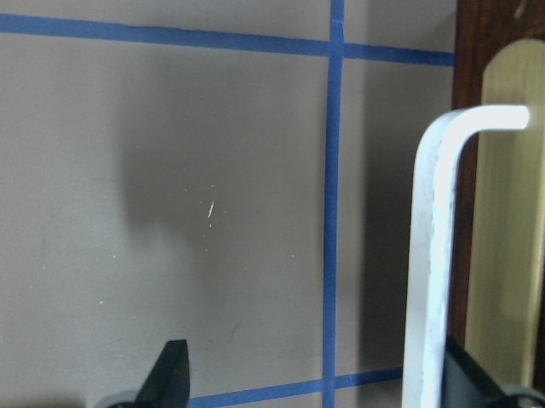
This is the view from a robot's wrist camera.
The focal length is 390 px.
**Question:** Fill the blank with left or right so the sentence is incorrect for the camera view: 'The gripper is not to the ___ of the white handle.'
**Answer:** left

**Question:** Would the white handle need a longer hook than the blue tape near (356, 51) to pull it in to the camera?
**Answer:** no

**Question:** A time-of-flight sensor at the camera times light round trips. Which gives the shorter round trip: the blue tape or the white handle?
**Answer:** the white handle

